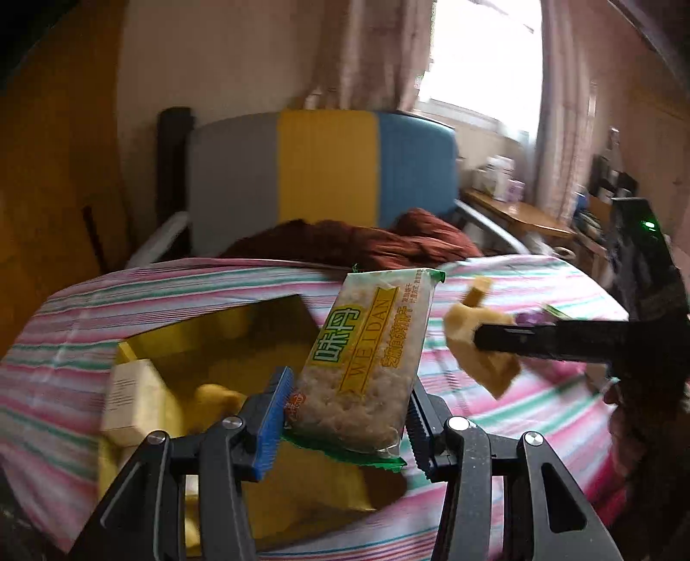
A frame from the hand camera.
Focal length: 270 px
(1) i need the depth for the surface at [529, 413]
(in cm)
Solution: 26.0 cm
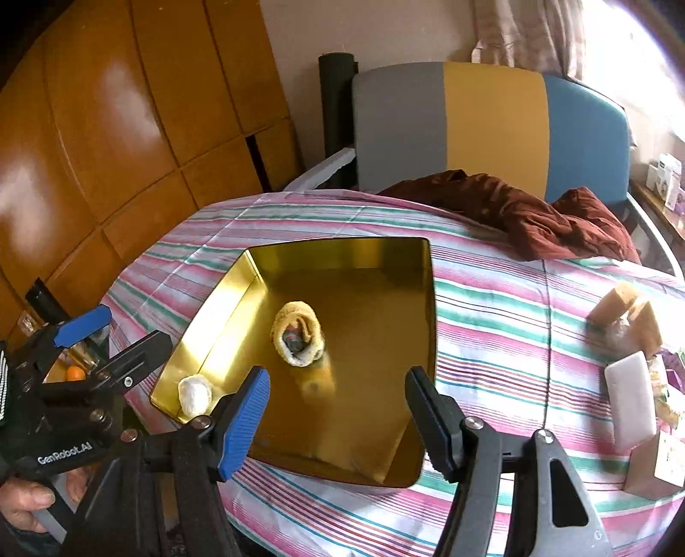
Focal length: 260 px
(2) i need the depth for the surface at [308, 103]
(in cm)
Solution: 112.5 cm
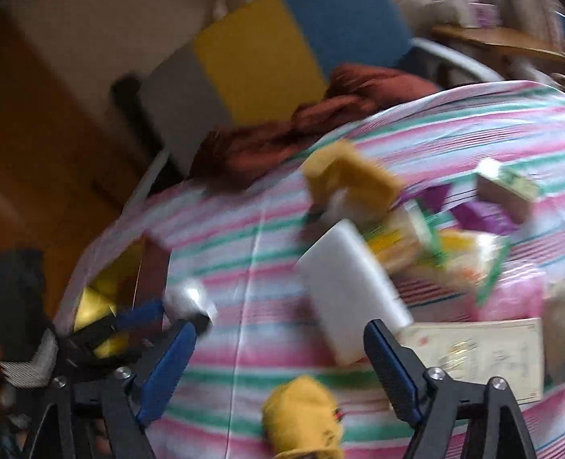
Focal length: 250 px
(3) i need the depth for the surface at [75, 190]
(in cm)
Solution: 95.6 cm
